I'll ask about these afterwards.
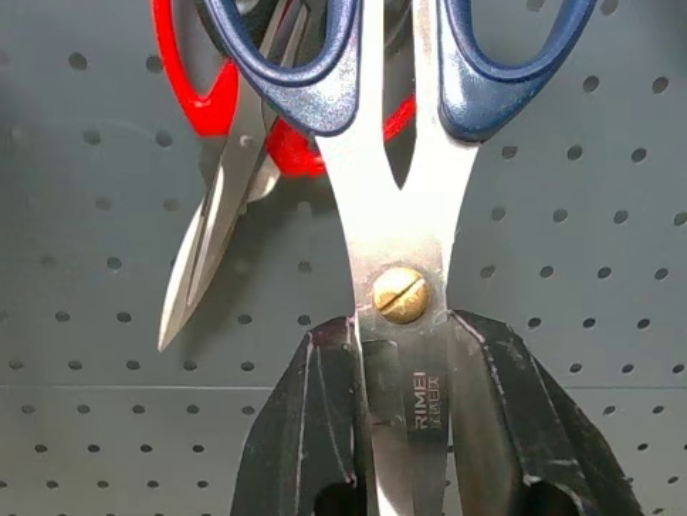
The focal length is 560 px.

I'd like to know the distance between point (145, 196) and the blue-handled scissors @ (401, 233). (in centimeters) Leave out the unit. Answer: 13.1
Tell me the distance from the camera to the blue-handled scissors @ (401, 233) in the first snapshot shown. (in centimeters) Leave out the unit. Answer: 9.8
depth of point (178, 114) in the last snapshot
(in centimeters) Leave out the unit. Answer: 18.6
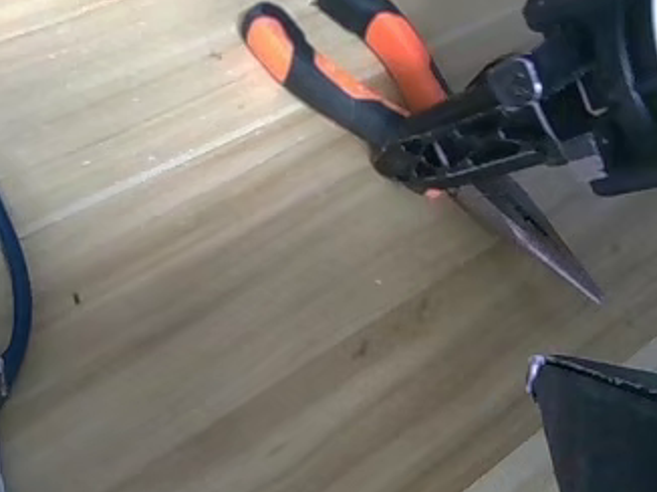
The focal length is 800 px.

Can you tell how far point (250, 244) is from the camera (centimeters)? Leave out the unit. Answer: 28.0
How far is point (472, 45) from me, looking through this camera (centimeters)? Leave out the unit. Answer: 35.9
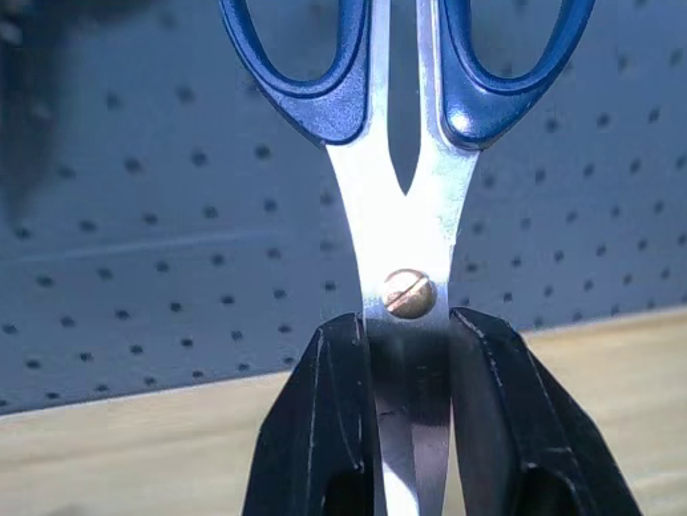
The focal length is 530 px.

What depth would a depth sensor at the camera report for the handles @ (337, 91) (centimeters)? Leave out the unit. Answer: 9.6
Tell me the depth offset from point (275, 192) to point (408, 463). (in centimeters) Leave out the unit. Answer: -12.3
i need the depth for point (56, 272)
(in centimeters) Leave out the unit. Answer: 22.9
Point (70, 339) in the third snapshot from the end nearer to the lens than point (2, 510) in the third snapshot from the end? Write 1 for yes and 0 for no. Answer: 1
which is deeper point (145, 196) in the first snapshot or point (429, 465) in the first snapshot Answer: point (145, 196) in the first snapshot
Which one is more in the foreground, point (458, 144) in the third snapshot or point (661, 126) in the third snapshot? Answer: point (458, 144) in the third snapshot
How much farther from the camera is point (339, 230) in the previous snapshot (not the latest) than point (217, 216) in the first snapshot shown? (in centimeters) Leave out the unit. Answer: 10.7
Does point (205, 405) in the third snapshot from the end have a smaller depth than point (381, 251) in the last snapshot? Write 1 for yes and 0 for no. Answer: 0
